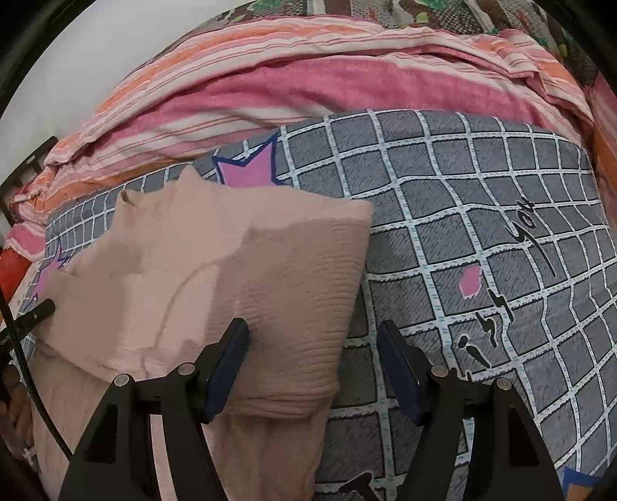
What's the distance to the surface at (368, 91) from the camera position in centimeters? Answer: 18.0 cm
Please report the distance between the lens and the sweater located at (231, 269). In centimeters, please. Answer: 14.7 cm
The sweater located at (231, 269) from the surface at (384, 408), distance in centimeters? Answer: 11.9 cm
